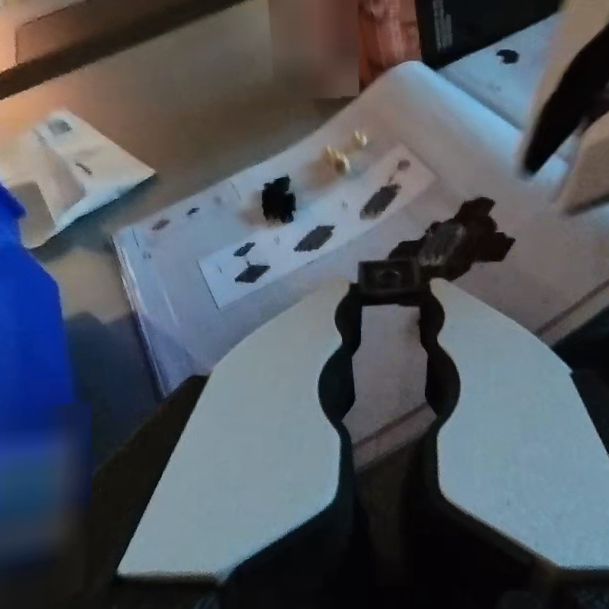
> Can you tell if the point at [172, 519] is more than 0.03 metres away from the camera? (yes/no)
Yes
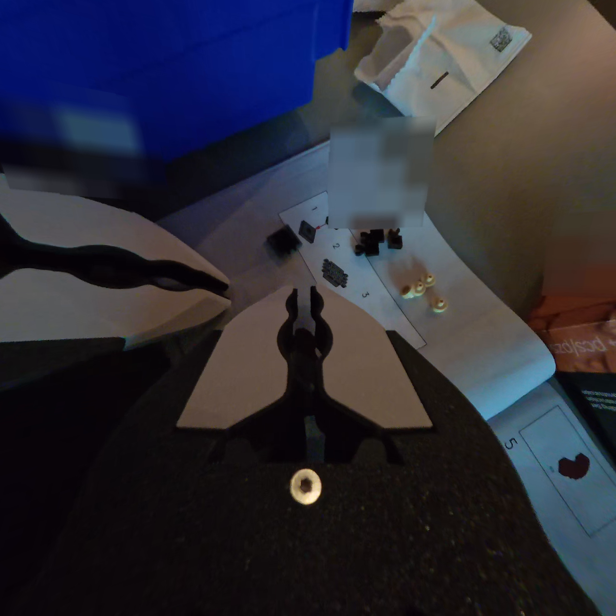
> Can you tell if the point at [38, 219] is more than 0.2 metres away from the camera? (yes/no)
No
